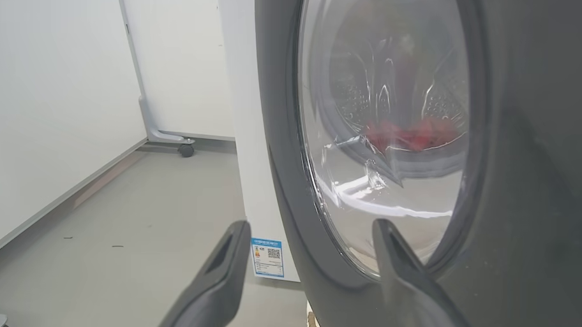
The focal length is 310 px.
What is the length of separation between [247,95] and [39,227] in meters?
0.803

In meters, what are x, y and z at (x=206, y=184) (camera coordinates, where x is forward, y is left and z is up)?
(1.042, 0.277, -0.073)

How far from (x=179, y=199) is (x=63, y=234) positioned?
307mm

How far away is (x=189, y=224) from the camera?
858 millimetres

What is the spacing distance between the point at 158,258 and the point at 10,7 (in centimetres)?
64.4

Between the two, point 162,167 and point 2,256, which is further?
point 162,167

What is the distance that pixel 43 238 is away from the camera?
0.824 m

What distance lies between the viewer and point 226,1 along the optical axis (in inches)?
16.04

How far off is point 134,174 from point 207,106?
1.166ft

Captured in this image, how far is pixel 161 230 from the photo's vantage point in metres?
0.837

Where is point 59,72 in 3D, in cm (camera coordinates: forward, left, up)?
(81.5, 59.5, 23.3)

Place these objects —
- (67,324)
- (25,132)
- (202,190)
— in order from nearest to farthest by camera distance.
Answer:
(67,324) → (25,132) → (202,190)

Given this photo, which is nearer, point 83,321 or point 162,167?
point 83,321

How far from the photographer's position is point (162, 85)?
44.11 inches

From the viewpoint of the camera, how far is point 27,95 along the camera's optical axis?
0.739 metres

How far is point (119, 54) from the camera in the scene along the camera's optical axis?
102.4 cm

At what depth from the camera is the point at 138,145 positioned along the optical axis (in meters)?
1.169

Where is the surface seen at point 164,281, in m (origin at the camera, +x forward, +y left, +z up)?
(0.677, 0.273, -0.259)

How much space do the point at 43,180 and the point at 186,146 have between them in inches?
19.69

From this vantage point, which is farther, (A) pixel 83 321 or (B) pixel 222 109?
(B) pixel 222 109

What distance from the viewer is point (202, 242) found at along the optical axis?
2.590 ft

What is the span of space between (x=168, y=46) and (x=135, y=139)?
356 mm

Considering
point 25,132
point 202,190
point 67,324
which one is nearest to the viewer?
point 67,324
